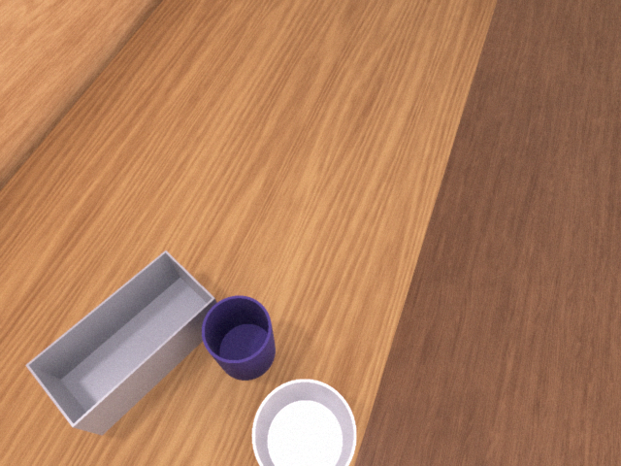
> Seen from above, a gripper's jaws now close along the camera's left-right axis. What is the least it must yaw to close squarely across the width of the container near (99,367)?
roughly 43 degrees
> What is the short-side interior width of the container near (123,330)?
roughly 9.4 cm
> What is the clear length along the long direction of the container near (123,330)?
roughly 20.3 cm
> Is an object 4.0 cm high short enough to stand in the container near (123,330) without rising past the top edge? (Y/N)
Y
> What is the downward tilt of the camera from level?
roughly 61 degrees
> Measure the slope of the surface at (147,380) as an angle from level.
roughly 90 degrees
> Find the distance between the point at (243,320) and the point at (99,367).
roughly 20.2 cm
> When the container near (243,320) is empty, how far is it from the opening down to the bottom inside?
roughly 9.5 cm
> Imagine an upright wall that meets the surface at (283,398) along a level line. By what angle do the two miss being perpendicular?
roughly 82 degrees
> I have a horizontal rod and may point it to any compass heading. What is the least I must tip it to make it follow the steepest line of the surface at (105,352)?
roughly 0 degrees
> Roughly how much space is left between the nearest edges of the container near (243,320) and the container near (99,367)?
roughly 1.4 cm
